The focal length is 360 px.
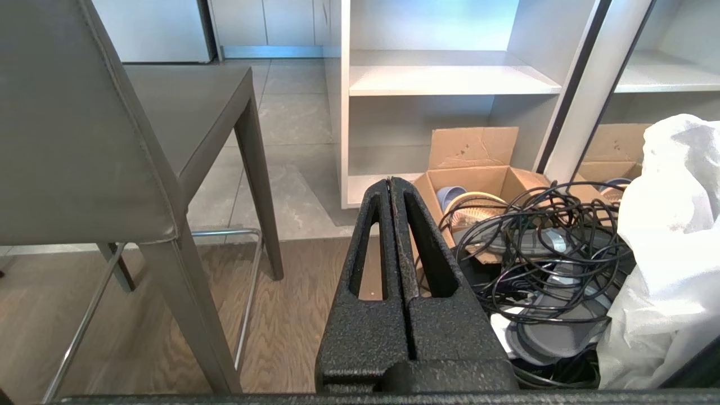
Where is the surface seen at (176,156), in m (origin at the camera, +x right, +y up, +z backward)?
(-0.198, 0.052, -0.385)

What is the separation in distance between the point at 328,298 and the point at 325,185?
498mm

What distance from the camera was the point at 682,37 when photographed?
1.14 m

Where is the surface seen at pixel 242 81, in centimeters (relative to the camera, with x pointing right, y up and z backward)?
(-19.6, 20.2, -58.9)

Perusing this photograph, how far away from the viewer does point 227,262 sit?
100.7 centimetres

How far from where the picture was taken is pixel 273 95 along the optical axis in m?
1.95

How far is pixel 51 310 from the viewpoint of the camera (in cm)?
87.8

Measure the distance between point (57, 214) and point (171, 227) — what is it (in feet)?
0.30

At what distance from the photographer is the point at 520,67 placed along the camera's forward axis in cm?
102.2

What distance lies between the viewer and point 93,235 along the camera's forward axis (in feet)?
1.08

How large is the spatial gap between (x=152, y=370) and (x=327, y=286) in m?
0.43

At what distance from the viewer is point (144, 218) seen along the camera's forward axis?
0.33 metres

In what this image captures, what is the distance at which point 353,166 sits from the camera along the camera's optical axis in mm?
1240

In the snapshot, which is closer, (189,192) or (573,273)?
(189,192)

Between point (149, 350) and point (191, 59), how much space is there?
2038mm

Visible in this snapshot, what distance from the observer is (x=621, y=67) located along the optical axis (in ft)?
2.42

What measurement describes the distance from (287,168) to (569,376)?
3.706 feet

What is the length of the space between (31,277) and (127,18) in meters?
1.80

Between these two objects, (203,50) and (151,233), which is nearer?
(151,233)

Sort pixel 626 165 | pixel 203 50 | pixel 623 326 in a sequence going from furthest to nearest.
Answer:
pixel 203 50 > pixel 626 165 > pixel 623 326

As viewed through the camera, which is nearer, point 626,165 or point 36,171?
point 36,171

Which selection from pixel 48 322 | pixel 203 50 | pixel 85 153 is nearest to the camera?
pixel 85 153

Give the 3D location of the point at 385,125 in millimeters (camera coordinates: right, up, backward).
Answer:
(81, 285, -1297)
